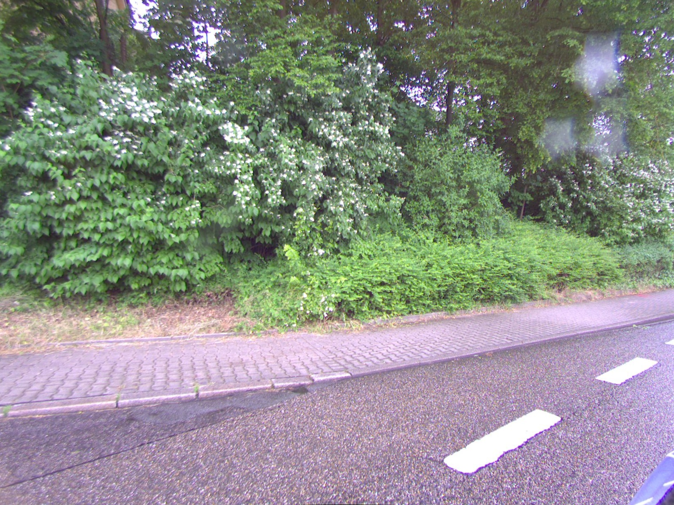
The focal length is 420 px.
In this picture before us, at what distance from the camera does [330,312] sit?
6.98 metres

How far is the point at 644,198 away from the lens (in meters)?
12.2

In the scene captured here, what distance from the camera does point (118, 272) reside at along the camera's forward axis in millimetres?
6300

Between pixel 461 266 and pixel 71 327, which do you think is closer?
pixel 71 327

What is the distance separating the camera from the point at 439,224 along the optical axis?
9389 mm

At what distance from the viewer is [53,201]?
5.85 m

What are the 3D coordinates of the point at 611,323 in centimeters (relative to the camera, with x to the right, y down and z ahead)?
(505, 126, 760)

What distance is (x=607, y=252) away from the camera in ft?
36.9

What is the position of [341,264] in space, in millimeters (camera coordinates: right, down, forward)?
(70, 211, 7308)

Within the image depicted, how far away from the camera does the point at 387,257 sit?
7669 millimetres

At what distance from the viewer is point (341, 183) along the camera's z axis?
7.38 m

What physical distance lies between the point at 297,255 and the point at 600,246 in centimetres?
876

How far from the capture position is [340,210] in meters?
7.08

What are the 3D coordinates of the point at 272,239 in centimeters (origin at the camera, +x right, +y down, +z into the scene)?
(-114, -22, 740)

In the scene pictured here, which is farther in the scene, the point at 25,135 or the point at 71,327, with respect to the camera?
the point at 71,327

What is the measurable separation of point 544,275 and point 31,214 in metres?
9.81

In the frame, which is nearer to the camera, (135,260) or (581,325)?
(135,260)

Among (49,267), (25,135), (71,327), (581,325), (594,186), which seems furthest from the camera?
(594,186)

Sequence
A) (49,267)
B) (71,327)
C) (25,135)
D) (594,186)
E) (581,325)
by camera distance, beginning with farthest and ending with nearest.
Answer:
(594,186) > (581,325) > (49,267) > (71,327) > (25,135)

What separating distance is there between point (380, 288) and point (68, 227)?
4767 mm

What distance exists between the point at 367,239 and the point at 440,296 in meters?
1.84

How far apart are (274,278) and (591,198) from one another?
35.0 feet

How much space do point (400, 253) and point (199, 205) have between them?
12.3ft
